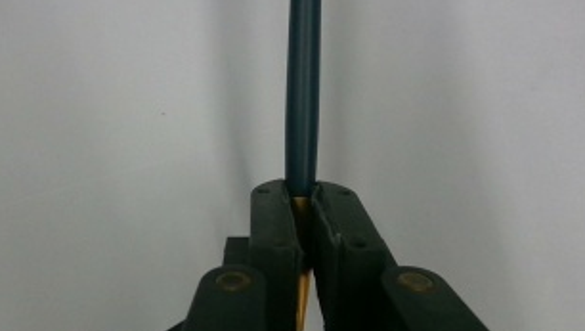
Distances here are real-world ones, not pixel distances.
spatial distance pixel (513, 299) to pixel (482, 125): 6.1 centimeters
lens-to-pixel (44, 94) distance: 13.0 centimeters
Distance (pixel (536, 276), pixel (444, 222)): 3.8 centimeters
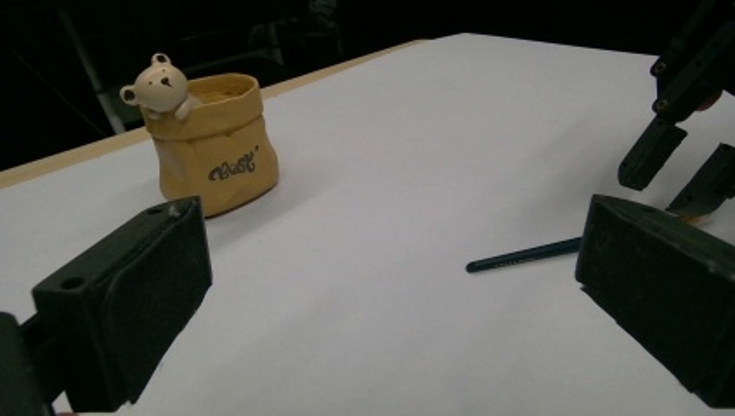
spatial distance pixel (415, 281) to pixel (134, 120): 165.3 centimeters
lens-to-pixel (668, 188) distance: 25.8 centimeters
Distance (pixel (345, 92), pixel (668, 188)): 32.9 centimeters
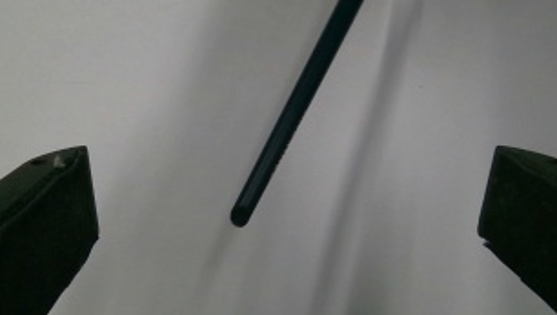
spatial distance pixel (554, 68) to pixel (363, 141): 8.6 centimeters
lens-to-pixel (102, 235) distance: 15.6 centimeters
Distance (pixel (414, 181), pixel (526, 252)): 7.3 centimeters
